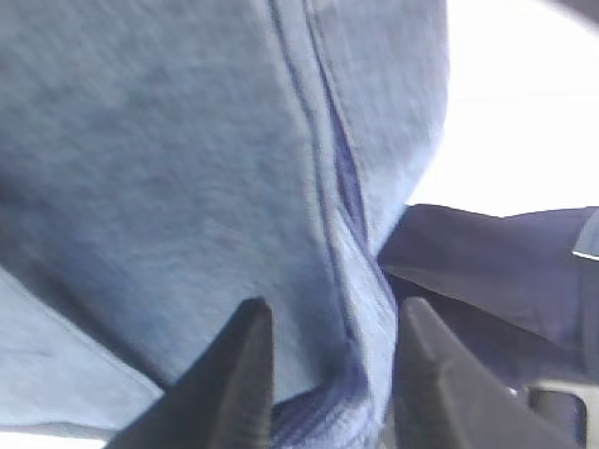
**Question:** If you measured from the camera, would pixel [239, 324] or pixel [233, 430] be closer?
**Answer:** pixel [233, 430]

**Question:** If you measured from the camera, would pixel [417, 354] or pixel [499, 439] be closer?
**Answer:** pixel [499, 439]

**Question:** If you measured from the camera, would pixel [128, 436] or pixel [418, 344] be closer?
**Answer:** pixel [128, 436]

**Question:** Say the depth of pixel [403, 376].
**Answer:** 4.3 in

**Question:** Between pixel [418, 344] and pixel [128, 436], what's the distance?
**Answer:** 1.8 in

